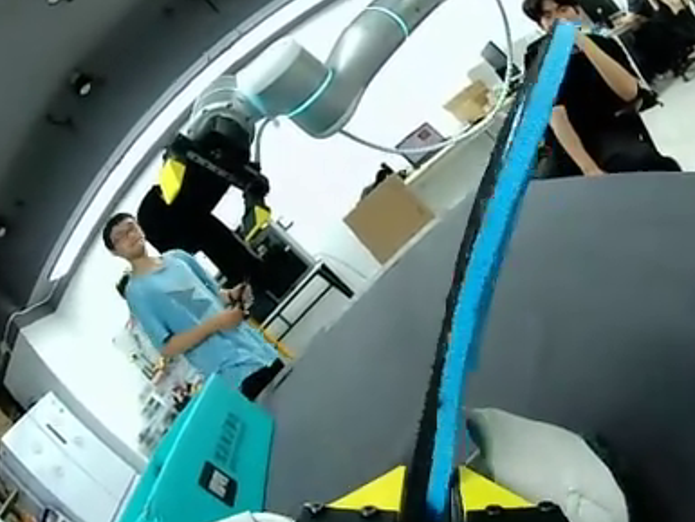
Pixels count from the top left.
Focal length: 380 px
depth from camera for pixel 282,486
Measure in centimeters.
46.1
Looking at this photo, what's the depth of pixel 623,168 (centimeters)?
92.2
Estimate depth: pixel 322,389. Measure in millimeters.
634
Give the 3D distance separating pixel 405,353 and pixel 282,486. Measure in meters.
0.259
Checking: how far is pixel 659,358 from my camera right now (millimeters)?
180
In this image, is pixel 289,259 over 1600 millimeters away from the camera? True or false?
true
